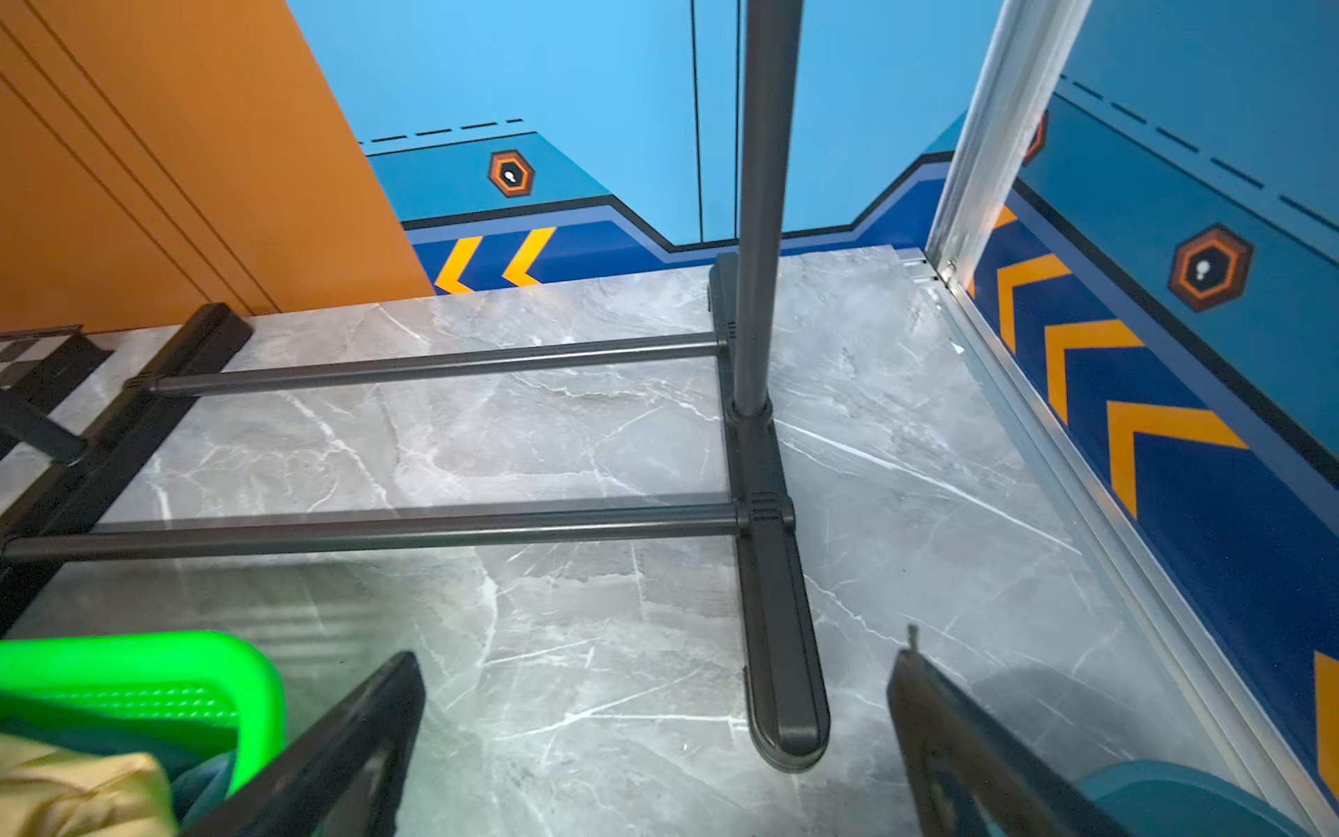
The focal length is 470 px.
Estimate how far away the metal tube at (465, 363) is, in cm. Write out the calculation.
True size ≈ 53.5 cm
Opposite edges: (153, 389), (719, 343)
Size in the image = √((719 - 153)² + (389 - 343)²) = 568 px
Distance from the camera = focal length × true size / size in the image = 470 × 53.5 / 568 = 44.3 cm
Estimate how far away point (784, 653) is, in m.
0.24
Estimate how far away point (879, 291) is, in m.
0.47
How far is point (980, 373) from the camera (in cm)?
39.0
